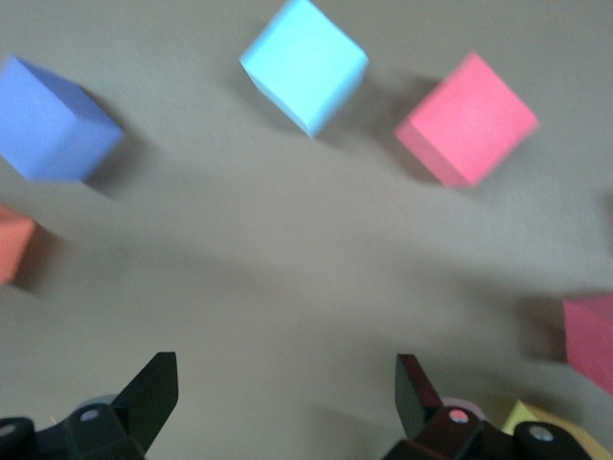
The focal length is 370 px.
If I'm looking through this camera, how far away is point column 360, row 39 (centimeters)?
29.6
what's the real distance point column 125, row 209 to point column 581, row 412
Give it in centimeters.
43.7
Point column 75, row 323 is how far from the camera (centimeters)?
33.5
What's the as-the-crow-flies distance from point column 346, row 311 to point column 360, row 39 (centimeters)?
22.5
